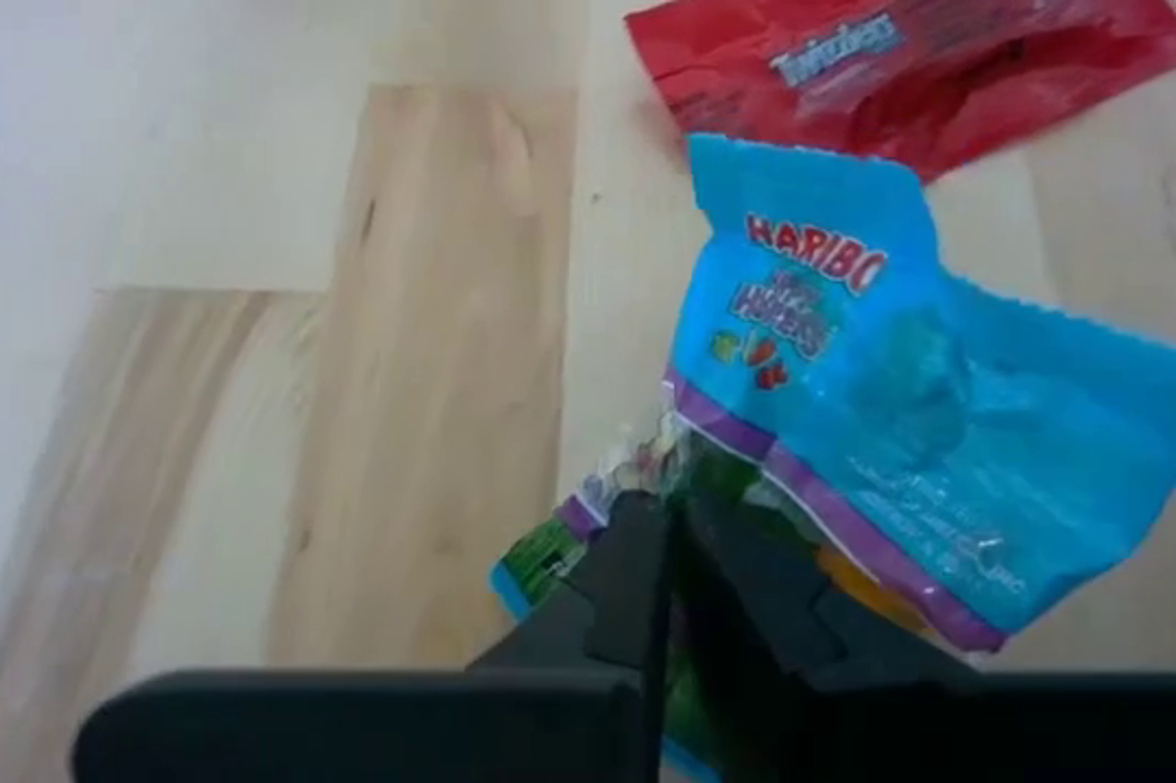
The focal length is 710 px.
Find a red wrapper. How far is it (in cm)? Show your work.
Position in the image: (917, 83)
Opposite edges: (660, 90), (1124, 90)
Apparent size = 1124 - 660 = 464 px
Actual size ≈ 9.6 cm
Distance from the camera = focal length · actual size / apparent size = 710 · 9.6 / 464 = 14.7 cm
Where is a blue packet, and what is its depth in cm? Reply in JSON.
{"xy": [961, 422], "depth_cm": 8.6}
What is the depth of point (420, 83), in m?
0.144
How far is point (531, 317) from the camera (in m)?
0.127
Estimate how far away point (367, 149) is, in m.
0.139
